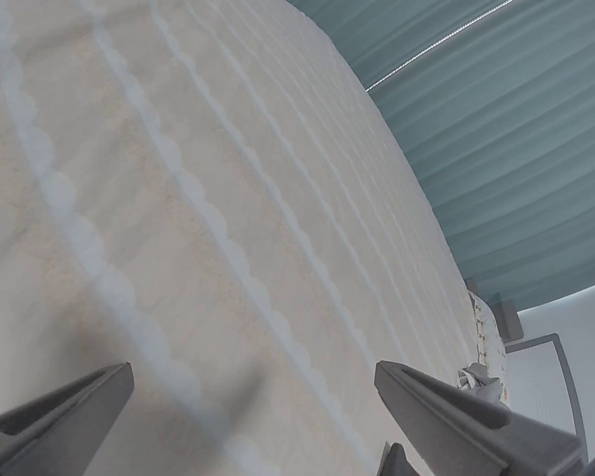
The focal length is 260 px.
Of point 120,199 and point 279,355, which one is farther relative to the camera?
point 279,355

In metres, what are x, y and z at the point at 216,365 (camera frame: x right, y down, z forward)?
(-0.042, 0.070, 0.131)

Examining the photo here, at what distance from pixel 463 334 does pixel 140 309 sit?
0.966m

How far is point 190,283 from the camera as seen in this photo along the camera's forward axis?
0.137 m

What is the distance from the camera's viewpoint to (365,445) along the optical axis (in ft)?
0.681

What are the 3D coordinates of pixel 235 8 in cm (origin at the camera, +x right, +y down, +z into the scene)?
(-9.0, -39.8, 36.0)

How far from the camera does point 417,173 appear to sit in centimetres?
148.1

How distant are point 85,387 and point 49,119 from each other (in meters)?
0.134

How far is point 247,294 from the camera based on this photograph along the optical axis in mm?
167

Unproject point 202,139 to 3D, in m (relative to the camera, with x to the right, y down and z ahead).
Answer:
(-0.070, -0.075, 0.184)

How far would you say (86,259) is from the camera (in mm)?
96

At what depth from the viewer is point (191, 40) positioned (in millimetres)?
221

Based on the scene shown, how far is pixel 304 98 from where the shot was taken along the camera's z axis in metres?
0.389

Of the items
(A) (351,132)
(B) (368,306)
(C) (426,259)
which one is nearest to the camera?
(B) (368,306)

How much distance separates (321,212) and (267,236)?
0.099 m

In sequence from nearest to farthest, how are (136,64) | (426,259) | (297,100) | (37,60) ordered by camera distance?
(37,60) → (136,64) → (297,100) → (426,259)

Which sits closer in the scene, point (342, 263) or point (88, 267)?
point (88, 267)

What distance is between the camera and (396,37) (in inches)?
47.02

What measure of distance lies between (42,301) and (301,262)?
7.18 inches

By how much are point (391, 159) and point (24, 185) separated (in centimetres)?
86.1

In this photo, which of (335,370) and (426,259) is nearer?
(335,370)

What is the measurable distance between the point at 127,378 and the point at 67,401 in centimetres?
3.4

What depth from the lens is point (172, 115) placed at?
167mm
